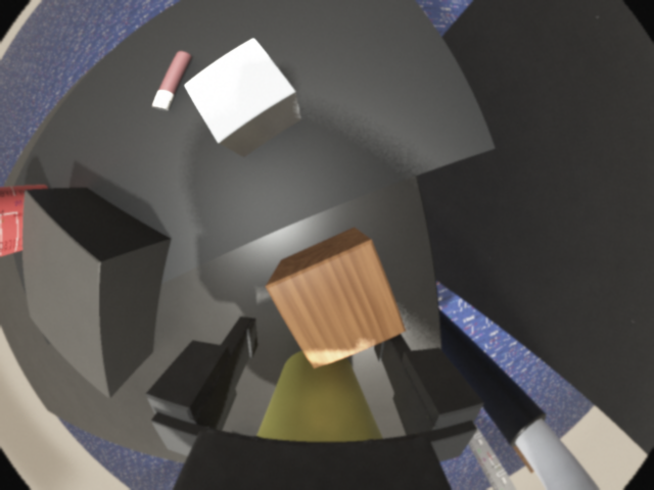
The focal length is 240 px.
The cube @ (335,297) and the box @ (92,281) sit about 138 mm from each other.
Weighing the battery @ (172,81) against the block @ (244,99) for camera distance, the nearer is the block.
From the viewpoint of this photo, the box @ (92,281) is 86 mm away.
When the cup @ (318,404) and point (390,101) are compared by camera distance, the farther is point (390,101).
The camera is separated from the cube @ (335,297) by 115 mm.
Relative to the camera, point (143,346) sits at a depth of 156 mm.
